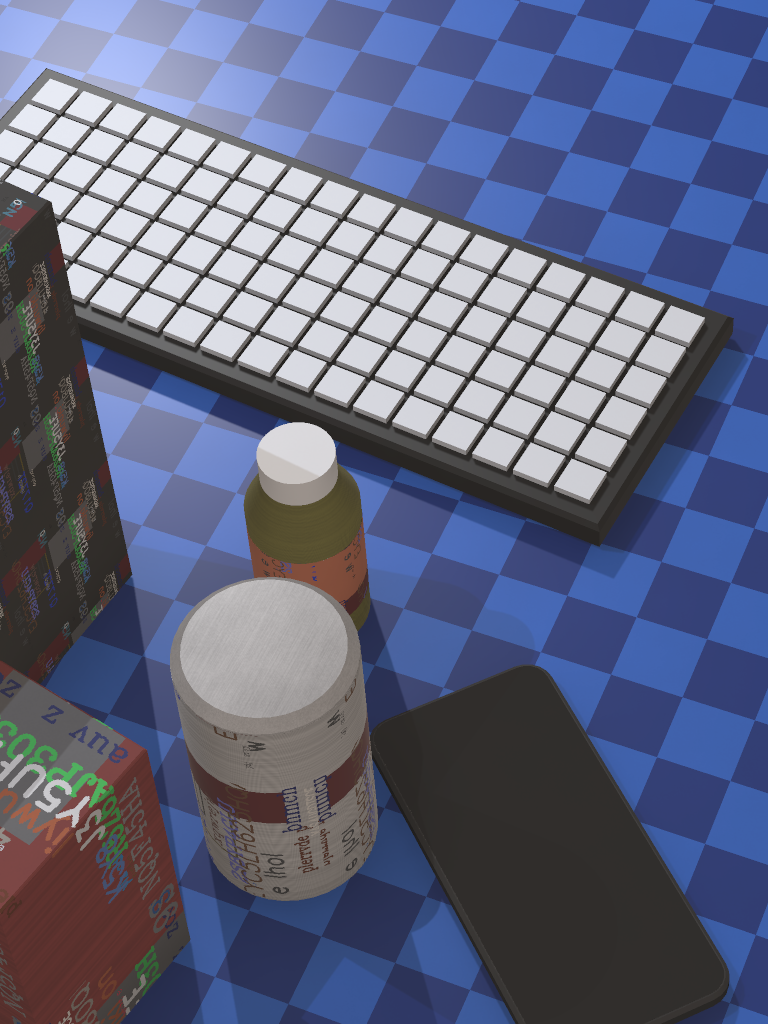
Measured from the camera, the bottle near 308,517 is 98.7 centimetres away.
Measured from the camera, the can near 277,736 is 88.4 centimetres away.
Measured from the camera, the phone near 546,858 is 97.3 centimetres away.
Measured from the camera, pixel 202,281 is 114.9 centimetres away.
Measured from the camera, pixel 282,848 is 94.2 centimetres away.
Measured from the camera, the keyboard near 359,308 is 113.4 centimetres away.
